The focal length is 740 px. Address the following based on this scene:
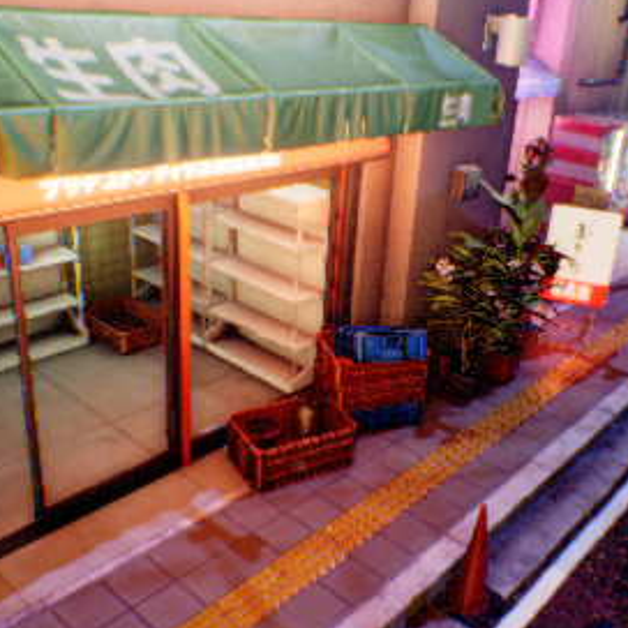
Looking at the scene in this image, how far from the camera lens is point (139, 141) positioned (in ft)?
12.3

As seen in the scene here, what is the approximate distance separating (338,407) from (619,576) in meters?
2.67

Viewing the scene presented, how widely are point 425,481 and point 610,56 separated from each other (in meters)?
10.2

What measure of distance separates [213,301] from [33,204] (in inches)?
152

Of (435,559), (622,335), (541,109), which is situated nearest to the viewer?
(435,559)

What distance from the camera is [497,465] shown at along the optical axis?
651cm

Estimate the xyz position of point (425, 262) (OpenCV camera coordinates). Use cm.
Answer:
(115, -52, 736)

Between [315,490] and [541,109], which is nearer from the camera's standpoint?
[315,490]

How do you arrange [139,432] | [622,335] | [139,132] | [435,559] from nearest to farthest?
[139,132]
[435,559]
[139,432]
[622,335]

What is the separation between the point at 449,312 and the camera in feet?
23.4

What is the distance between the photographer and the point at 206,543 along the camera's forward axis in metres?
5.53

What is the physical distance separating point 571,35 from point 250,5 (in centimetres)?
844

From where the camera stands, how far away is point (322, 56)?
5.20m

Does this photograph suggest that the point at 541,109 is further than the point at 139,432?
Yes

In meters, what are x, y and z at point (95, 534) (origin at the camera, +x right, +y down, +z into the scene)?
(-1.55, 1.60, 5.60)

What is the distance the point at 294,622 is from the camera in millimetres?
4883

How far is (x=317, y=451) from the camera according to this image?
20.3 ft

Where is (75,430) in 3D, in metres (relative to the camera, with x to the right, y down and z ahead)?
(-2.07, 1.03, 6.80)

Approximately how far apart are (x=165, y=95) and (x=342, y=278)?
3.33 meters

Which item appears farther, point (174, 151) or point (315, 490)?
point (315, 490)

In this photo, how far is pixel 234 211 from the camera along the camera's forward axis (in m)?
7.88

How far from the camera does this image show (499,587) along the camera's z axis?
17.9ft

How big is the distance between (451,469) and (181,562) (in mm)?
2409
